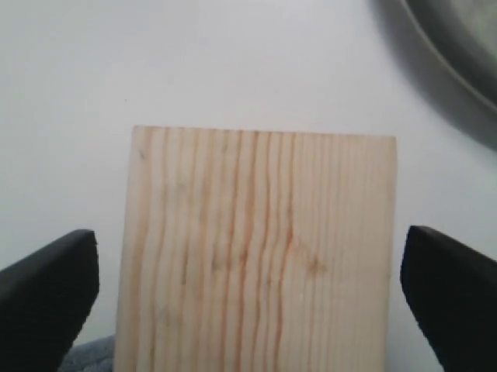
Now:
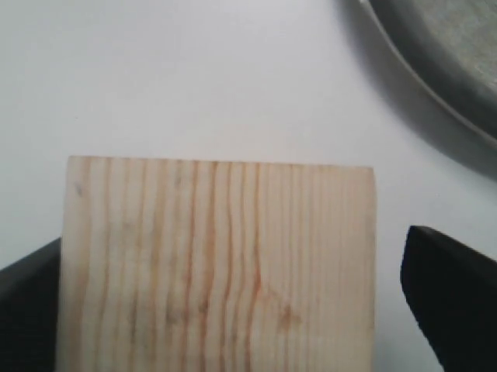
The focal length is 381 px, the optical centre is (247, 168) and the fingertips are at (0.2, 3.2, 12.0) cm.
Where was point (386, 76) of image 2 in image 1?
[413, 59]
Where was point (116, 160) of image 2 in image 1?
[173, 130]
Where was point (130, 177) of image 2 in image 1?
[184, 145]
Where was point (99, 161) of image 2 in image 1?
[159, 130]
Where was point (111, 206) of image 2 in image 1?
[168, 169]
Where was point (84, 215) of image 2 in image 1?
[145, 176]
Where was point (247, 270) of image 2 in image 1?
[281, 225]
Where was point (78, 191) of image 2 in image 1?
[141, 155]
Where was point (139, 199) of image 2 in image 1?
[191, 163]
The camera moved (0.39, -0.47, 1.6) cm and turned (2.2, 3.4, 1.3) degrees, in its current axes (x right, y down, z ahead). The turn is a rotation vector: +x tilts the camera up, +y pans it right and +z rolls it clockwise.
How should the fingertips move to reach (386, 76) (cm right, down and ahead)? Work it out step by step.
Same point in image 1: (413, 59)
Lens distortion: small
Corrected for the turn = (413, 59) rotated by (-2.2, -3.4, -1.3) degrees = (383, 74)
Disparity in x = 383 − 386 = -3 px, too small to triangulate
Depth ≈ 17.2 cm
Right of the camera = (x − centre x) × depth / focal length = (386 − 247) × 17.2 / 381 = 6.3 cm
Down from the camera = (y − centre y) × depth / focal length = (76 − 168) × 17.2 / 381 = -4.2 cm
Offset = (right, down, depth) − fingertips = (6.3, -4.2, 17.2) − (0.2, 3.2, 12.0) = (6.1, -7.4, 5.2) cm
If I closed now, would that point be between the fingertips? no
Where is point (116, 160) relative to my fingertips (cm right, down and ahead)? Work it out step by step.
Same point in image 1: (173, 130)
Lens distortion: small
Corrected for the turn = (173, 130) rotated by (-2.2, -3.4, -1.3) degrees = (149, 146)
Disparity in x = 149 − 116 = 33 px
Pixels from centre = 149 − 247 = -98 px
Depth = (focal length × move right − pixels from centre × move ahead) / disparity = (381 × 0.39 − (-98) × 1.6) / 33 = (148.59 − (-156.8)) / 33 = 305.39 / 33 = 9.3 cm
Right of the camera = (x − centre x) × depth / focal length = (116 − 247) × 9.3 / 381 = -3.2 cm
Down from the camera = (y − centre y) × depth / focal length = (160 − 168) × 9.3 / 381 = -0.2 cm
Offset = (right, down, depth) − fingertips = (-3.2, -0.2, 9.3) − (0.2, 3.2, 12.0) = (-3.4, -3.4, -2.7) cm
If I closed now, would that point be between the fingertips? no
